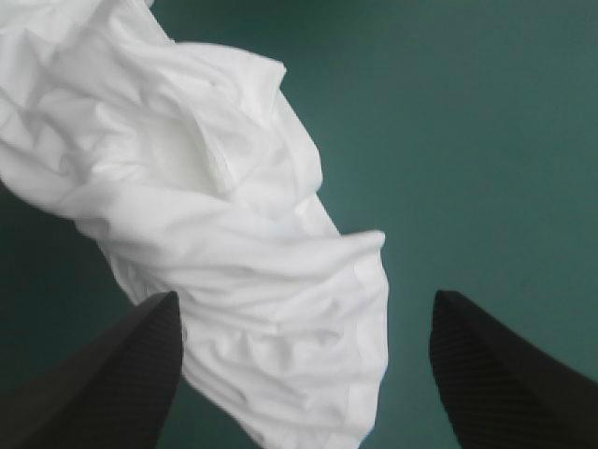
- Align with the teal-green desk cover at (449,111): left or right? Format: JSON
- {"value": "right"}
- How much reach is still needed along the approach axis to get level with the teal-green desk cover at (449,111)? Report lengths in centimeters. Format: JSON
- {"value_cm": 25.4}
